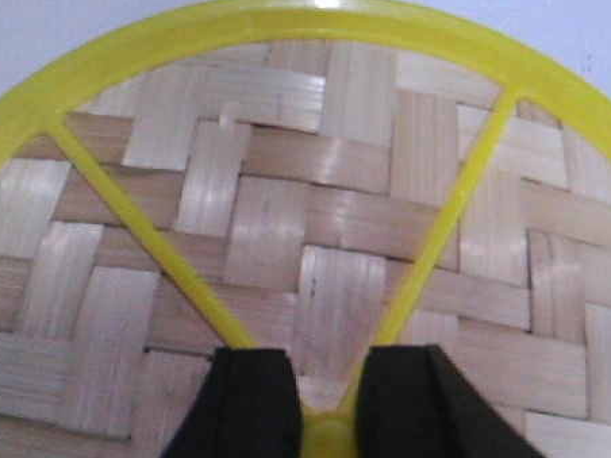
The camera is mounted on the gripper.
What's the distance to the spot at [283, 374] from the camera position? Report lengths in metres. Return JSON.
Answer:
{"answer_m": 0.103}
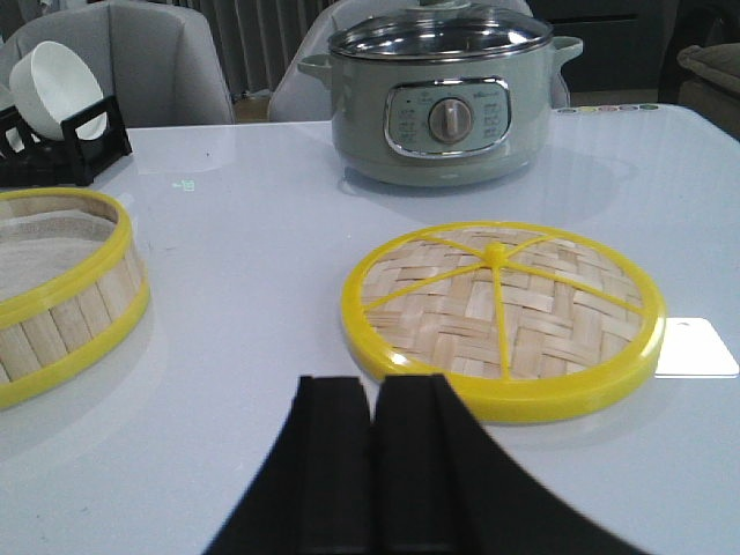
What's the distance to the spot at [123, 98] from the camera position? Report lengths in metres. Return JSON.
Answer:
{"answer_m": 1.002}
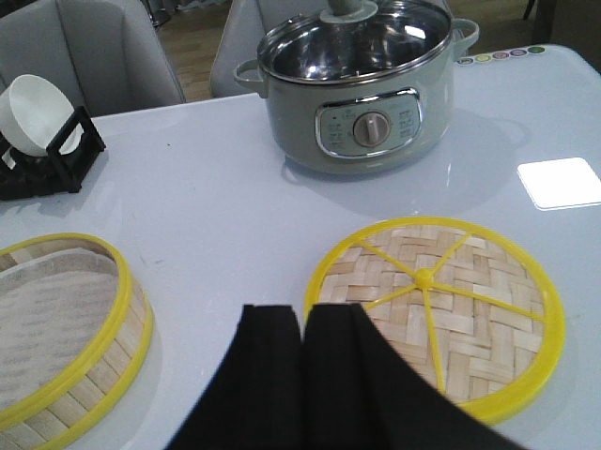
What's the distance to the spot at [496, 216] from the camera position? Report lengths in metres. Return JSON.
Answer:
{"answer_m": 0.502}
